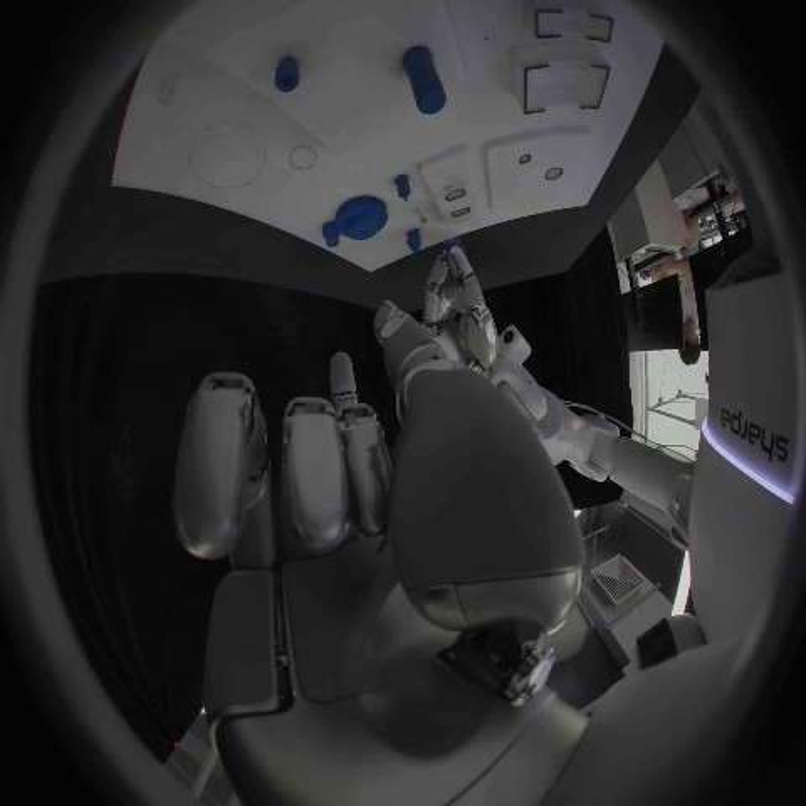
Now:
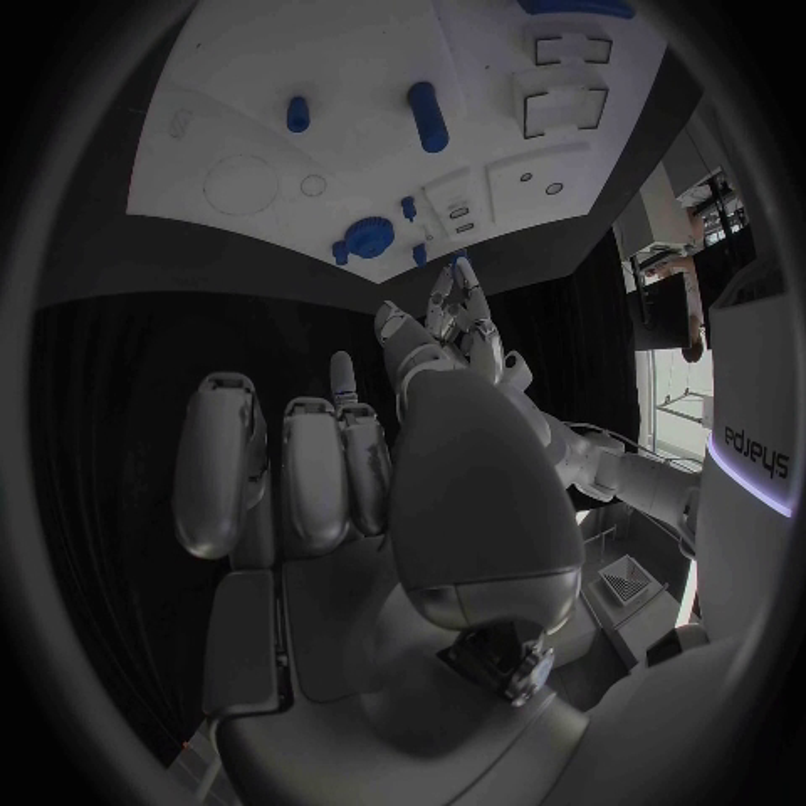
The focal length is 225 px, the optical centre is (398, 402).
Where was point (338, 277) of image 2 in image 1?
[329, 263]
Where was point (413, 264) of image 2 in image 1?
[408, 251]
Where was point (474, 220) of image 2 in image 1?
[470, 204]
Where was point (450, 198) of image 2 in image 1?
[447, 178]
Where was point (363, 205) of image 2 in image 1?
[355, 182]
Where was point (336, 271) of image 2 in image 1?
[326, 255]
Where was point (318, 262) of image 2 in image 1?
[307, 244]
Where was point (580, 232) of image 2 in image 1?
[577, 224]
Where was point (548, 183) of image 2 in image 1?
[547, 167]
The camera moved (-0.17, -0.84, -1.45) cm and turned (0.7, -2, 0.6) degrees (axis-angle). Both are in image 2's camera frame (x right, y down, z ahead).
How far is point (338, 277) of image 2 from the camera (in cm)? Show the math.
In image 1: (329, 263)
Lens distortion: too large to triangulate
Depth by eye ~ 35.2 cm
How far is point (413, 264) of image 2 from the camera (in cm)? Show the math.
In image 1: (408, 251)
Lens distortion: too large to triangulate
Depth by eye ~ 36.9 cm
